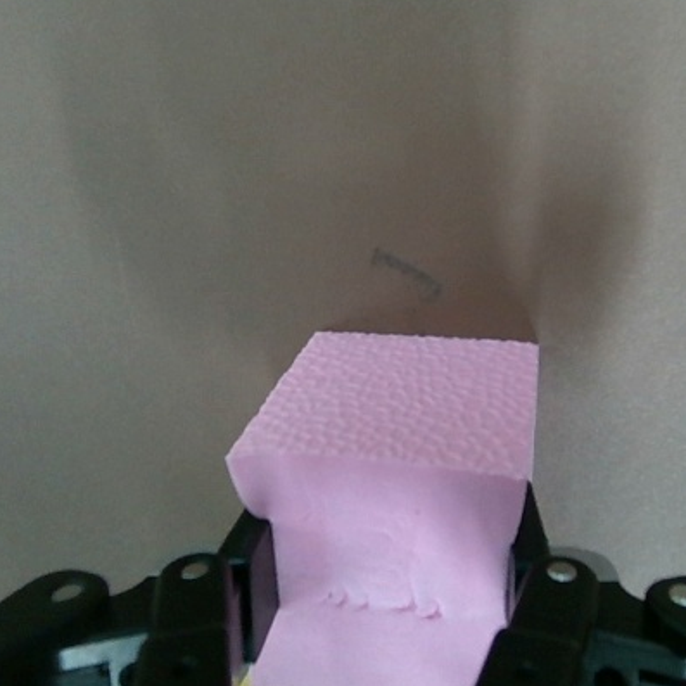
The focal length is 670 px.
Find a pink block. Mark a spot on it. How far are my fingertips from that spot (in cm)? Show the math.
Where the fingertips would meet: pixel (395, 538), depth: about 16.4 cm
Pink block: pixel (384, 460), depth: about 12.4 cm
Forward = object depth - fingertip depth = 12.4 - 16.4 = -4.0 cm
Right of the fingertips: about 0.1 cm
Down from the fingertips: about -3.0 cm
Straight-line distance = sqrt(forward^2 + right^2 + down^2) = sqrt((-4.0)^2 + 0.1^2 + (-3.0)^2) = 5.0 cm
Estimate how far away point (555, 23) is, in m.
0.150
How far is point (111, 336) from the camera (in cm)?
19.6
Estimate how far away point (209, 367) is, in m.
0.193
